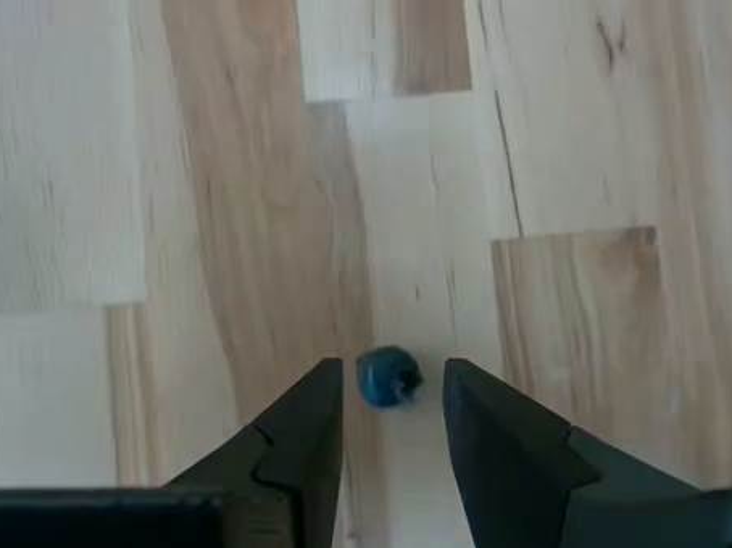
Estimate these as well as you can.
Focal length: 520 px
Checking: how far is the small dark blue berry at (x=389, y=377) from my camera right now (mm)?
~123 millimetres

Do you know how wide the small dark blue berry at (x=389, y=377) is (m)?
~0.015 metres

